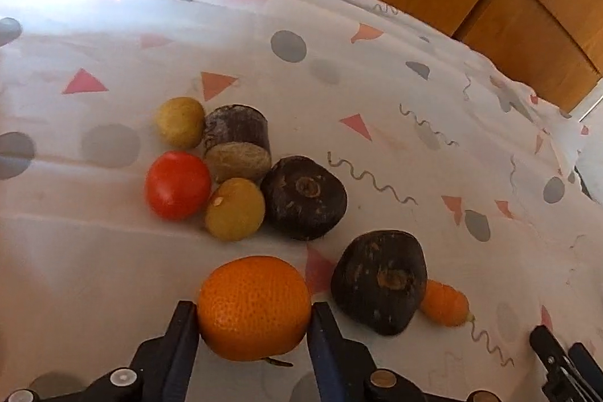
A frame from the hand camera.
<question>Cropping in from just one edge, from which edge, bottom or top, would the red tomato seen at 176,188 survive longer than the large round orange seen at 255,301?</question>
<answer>Bottom</answer>
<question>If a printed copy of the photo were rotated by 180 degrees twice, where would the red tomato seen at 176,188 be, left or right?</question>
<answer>Left</answer>
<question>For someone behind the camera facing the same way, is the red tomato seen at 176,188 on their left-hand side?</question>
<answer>Yes</answer>
